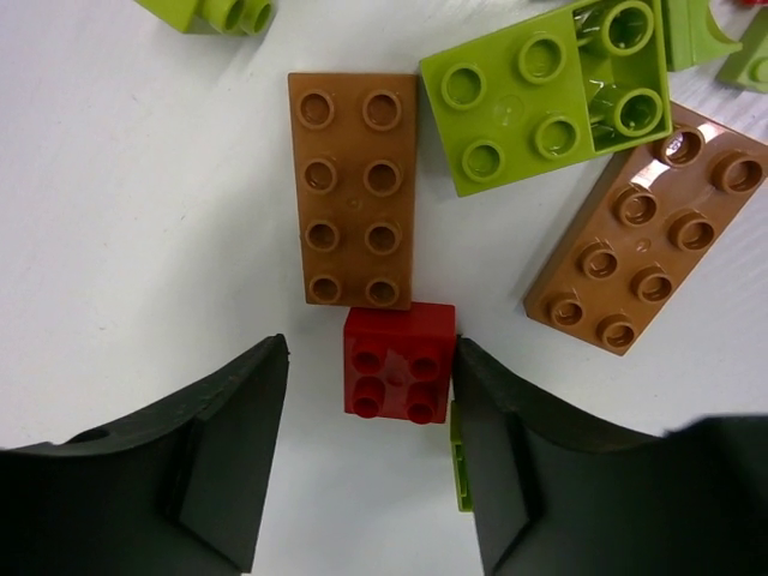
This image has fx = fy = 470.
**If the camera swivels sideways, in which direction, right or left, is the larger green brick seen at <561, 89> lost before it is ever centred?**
Left.

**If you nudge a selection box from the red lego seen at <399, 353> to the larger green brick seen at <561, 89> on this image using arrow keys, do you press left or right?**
Right.

